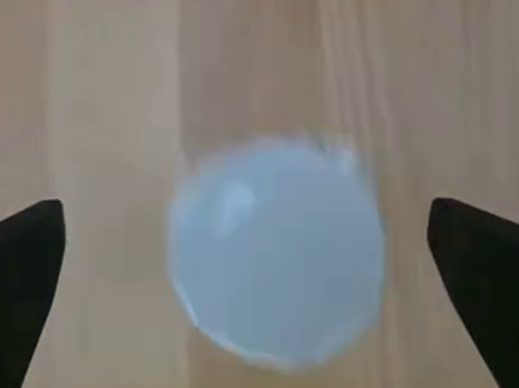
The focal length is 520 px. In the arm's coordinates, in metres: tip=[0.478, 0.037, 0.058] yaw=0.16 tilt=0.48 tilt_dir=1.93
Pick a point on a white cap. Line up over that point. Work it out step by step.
White cap: pixel (277, 248)
Where the gripper would land: (251, 225)
Offset right in the image ≈ 0.005 m
Offset up in the image ≈ -0.005 m
Image right, in the arm's axes = (cos(yaw), sin(yaw)) = (cos(0.16), sin(0.16)) = (0.987, 0.159)
Image up, in the arm's axes = (-sin(yaw), cos(yaw)) = (-0.159, 0.987)
Move = offset right × image right + offset up × image up = 0.005 × (0.987, 0.159) + (-0.005) × (-0.159, 0.987) = (0.006, -0.004) m
Target = tip + move = (0.478, 0.037) + (0.006, -0.004) = (0.484, 0.033) m
Length of the move = √(0.006² + (-0.004)²) = 0.007 m
Lined up already (within 0.02 m)? 0.007 < 0.02, so yes
